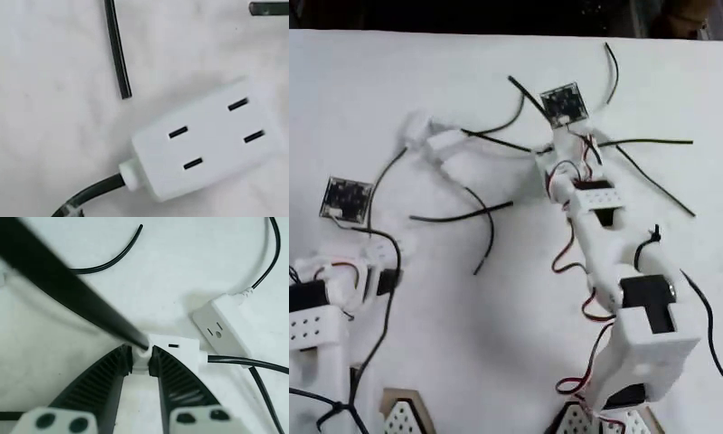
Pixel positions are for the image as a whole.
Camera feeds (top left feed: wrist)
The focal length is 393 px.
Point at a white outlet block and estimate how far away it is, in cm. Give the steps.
Location: (205, 143)
Edge pixels: (122, 179), (272, 111)
Size in pixels = sqrt((272 - 122)**2 + (179 - 111)**2) = 165 px
True size ~ 5.6 cm
Distance = focal length * true size / size in pixels = 393 * 5.6 / 165 = 13.3 cm
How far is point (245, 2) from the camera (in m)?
0.149
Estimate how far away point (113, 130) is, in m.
0.156
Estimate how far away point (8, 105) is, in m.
0.164
